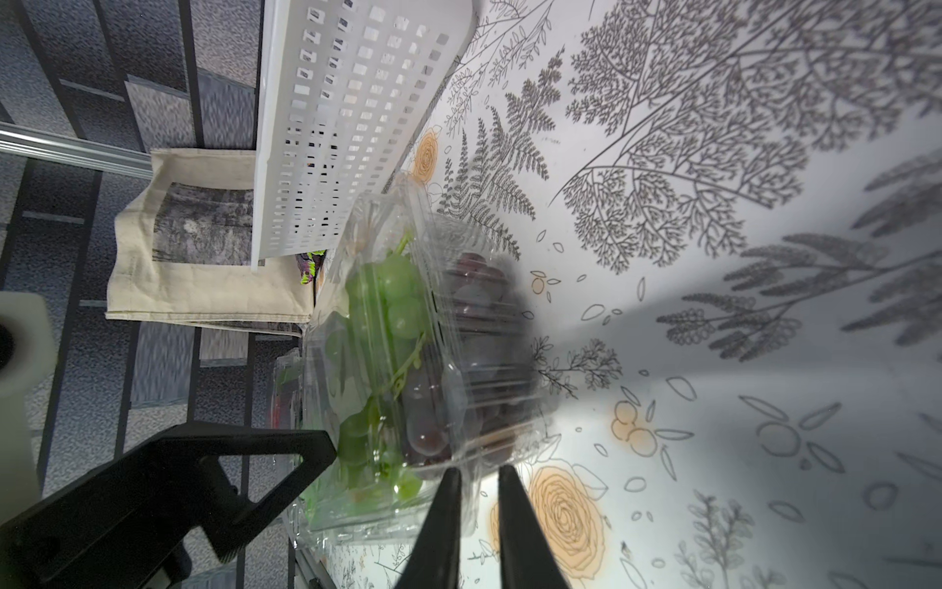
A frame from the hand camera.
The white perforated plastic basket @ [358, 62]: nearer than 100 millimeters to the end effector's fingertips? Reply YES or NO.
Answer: NO
